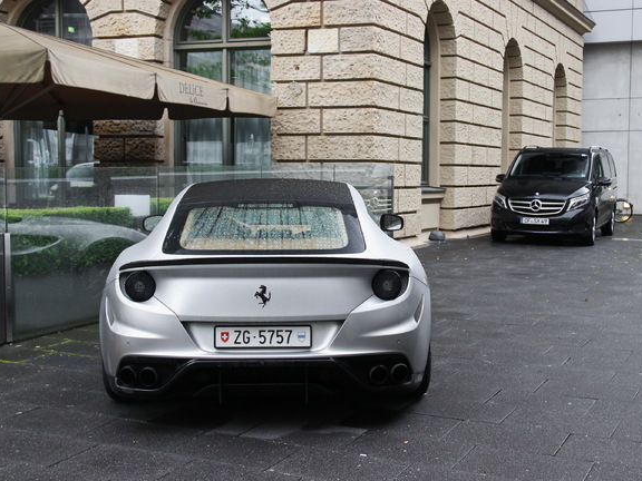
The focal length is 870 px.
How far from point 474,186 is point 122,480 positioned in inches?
592

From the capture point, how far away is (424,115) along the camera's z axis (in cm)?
1686

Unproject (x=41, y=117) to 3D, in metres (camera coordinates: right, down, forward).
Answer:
(-3.99, -1.76, 12.51)

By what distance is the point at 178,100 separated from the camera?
34.4 feet

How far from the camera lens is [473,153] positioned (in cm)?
1786

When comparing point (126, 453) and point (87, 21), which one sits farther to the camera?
point (87, 21)

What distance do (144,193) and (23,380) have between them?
317 cm

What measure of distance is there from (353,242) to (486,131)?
1451 cm

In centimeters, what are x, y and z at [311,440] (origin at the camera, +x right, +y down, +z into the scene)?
(-5, 100, 436)

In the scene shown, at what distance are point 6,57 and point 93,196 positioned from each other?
1.64 metres

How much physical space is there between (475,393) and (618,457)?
129 centimetres

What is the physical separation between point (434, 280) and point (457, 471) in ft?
22.8

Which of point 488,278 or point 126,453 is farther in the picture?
point 488,278

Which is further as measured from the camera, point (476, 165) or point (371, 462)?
point (476, 165)

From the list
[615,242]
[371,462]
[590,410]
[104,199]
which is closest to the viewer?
[371,462]

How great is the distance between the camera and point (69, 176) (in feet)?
25.2

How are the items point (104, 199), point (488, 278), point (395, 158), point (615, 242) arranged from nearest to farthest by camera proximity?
1. point (104, 199)
2. point (488, 278)
3. point (395, 158)
4. point (615, 242)

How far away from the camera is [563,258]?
1350 centimetres

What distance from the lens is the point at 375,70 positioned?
13.1 meters

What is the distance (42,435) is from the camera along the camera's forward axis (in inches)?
176

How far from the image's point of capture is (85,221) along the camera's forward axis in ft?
25.2

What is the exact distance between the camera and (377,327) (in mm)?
4352

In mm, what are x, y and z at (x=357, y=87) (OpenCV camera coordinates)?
(547, -2314, 13142)
